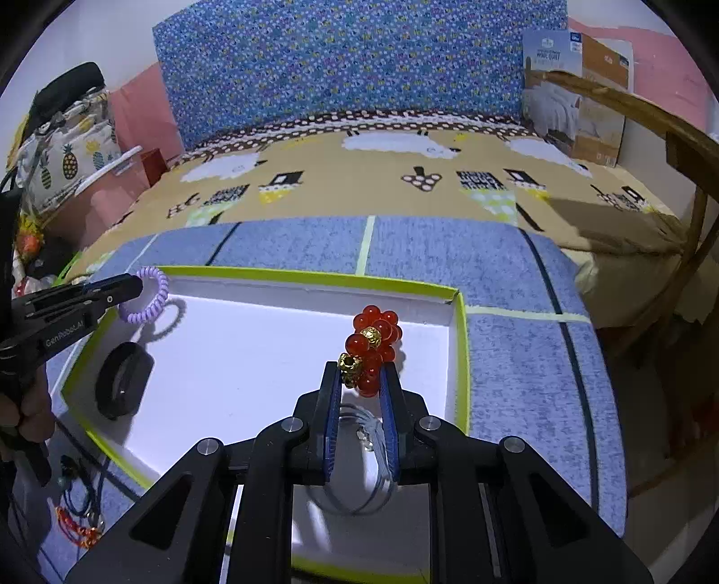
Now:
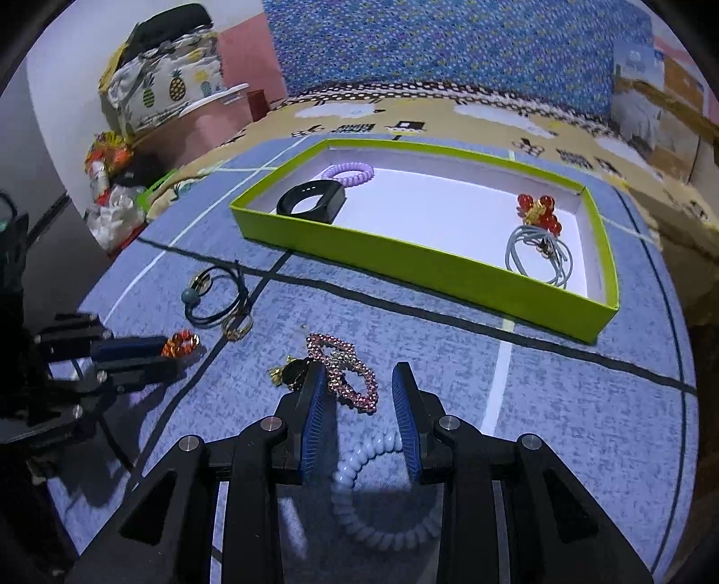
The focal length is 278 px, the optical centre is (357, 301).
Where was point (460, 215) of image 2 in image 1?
[262, 388]
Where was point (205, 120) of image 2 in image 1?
[99, 195]
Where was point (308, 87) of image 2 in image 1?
[203, 139]
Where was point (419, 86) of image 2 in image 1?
[311, 120]
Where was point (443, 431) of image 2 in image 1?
on the gripper
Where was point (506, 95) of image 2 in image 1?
[405, 114]
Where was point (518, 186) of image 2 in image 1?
[358, 304]
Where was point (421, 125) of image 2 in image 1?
[298, 175]
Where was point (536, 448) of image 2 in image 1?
on the gripper
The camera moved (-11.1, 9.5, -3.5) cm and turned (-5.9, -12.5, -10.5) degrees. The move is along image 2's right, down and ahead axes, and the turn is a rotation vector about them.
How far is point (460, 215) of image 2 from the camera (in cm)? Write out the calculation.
In image 1: (262, 388)
Lens distortion: too large to triangulate
Estimated depth ≈ 20.1 cm
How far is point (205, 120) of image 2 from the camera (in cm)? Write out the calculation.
In image 1: (99, 195)
Lens distortion: too large to triangulate
Estimated depth ≈ 75.7 cm
